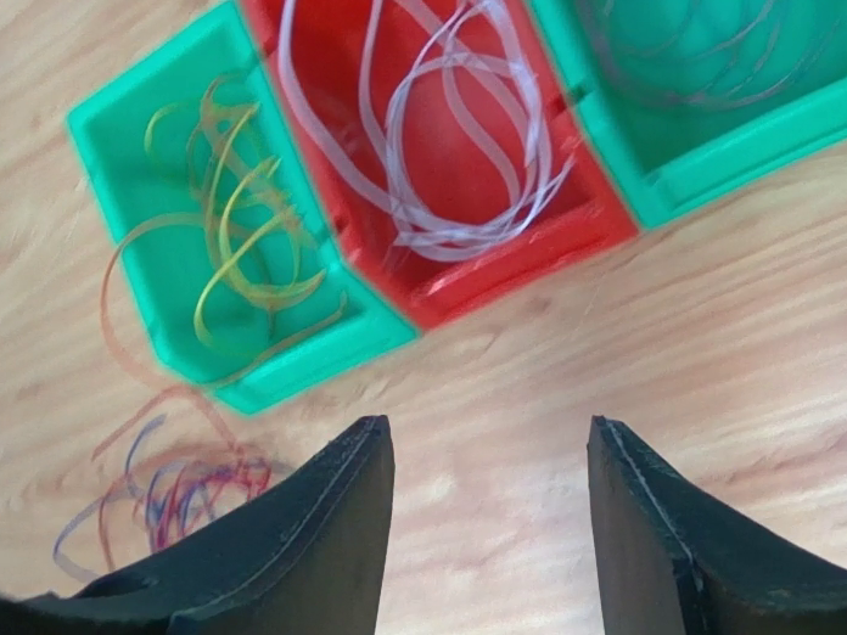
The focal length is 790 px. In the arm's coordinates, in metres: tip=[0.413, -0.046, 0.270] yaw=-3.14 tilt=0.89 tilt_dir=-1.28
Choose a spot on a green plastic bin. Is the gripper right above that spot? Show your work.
Green plastic bin: pixel (140, 186)
Going straight down, the gripper lands at: (666, 351)
Error right in the picture ~ -0.272 m
Error up in the picture ~ 0.088 m
Picture right, in the arm's axes = (cos(yaw), sin(yaw)) = (cos(-3.14), sin(-3.14)) = (-1.000, -0.002)
Picture up, in the arm's axes = (-sin(yaw), cos(yaw)) = (0.002, -1.000)
Move = error right * picture right + error up * picture up = -0.272 * (-1.000, -0.002) + 0.088 * (0.002, -1.000) = (0.272, -0.087) m
Goal = tip + move = (0.413, -0.046) + (0.272, -0.087) = (0.685, -0.133) m
Distance to move = sqrt(0.272**2 + (-0.087)**2) = 0.286 m
Lined up (within 0.02 m)? 0.286 >= 0.02, so no
